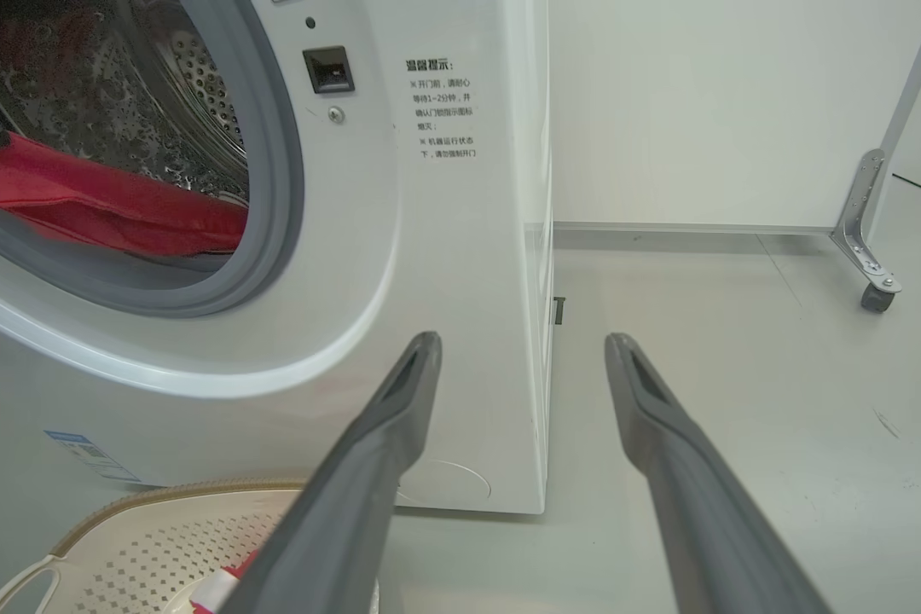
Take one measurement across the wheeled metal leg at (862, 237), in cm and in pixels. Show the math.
Real size ≈ 23.6 cm
Edge pixels: (855, 177), (872, 311)
Apparent size = sqrt((872 - 855)^2 + (311 - 177)^2) = 135 px
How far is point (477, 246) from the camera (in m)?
0.245
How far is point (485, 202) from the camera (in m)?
0.228
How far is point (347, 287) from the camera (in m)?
0.292
